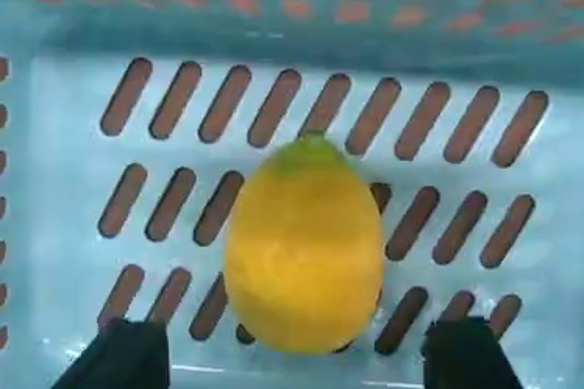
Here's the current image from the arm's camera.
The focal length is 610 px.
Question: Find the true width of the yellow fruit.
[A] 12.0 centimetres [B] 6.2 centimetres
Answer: B

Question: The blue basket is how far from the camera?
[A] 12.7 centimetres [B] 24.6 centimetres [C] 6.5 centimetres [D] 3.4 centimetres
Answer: B

